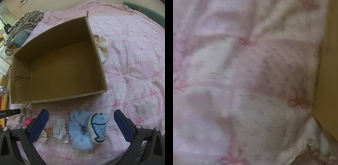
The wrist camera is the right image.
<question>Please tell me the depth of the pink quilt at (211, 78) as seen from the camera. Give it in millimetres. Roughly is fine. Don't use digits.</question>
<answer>one hundred forty-three millimetres</answer>
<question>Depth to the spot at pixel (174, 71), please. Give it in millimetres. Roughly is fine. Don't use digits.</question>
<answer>one hundred fifty-nine millimetres</answer>
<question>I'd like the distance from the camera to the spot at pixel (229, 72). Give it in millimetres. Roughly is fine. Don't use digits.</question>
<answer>one hundred forty-six millimetres</answer>
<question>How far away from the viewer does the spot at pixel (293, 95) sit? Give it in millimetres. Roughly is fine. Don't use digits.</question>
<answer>one hundred thirty-eight millimetres</answer>
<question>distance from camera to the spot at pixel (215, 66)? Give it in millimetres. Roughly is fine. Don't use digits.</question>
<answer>one hundred forty-nine millimetres</answer>
